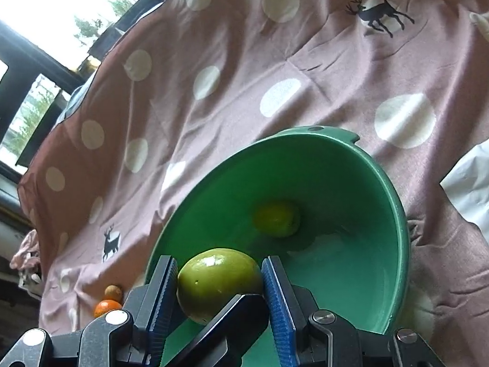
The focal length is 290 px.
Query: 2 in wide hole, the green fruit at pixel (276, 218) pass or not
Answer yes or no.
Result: Yes.
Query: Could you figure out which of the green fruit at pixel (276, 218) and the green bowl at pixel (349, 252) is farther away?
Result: The green fruit.
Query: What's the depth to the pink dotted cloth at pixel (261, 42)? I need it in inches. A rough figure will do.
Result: 17 in.
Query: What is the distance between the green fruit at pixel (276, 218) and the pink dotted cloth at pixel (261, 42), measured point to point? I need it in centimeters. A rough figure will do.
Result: 33 cm.
